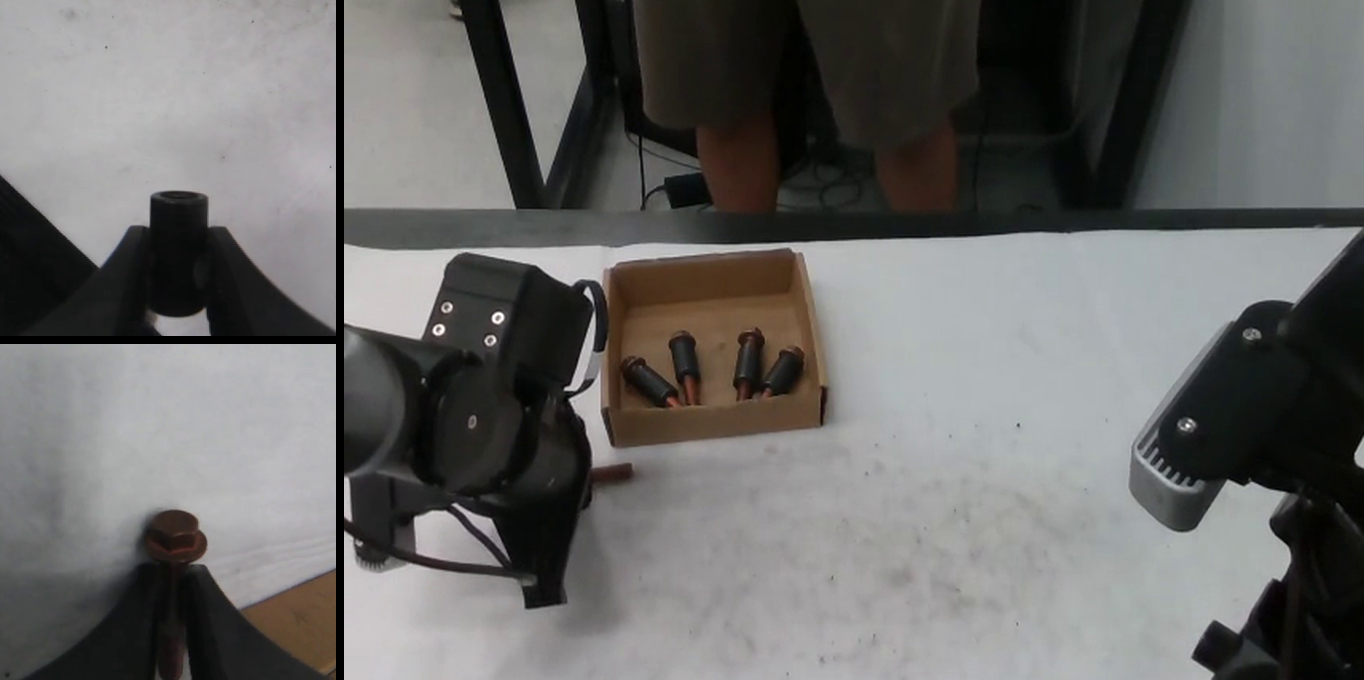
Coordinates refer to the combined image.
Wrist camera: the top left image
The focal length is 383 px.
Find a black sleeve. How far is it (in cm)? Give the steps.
Position in the image: (178, 262)
Edges: (178, 316), (179, 191)
Apparent span = √((179 − 178)² + (316 − 191)²) = 125 px
Actual span ≈ 3.5 cm
Depth = focal length × actual span / apparent span = 383 × 3.5 / 125 = 10.7 cm
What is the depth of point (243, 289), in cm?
8.1
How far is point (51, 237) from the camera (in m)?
0.293
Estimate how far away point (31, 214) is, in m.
0.291
